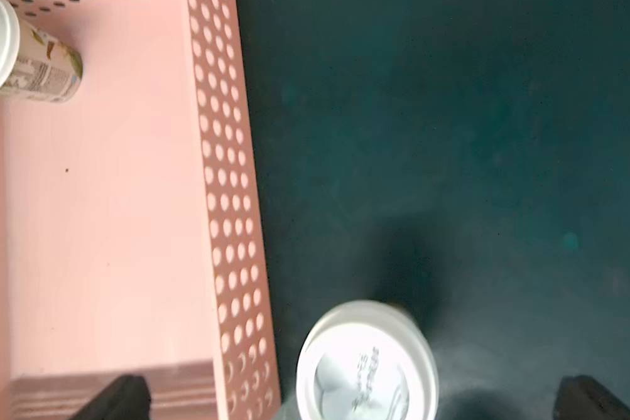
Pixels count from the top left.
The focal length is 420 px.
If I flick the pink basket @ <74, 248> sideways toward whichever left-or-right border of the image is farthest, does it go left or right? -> Right.
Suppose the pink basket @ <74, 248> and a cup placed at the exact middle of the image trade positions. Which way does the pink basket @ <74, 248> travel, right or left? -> Right.
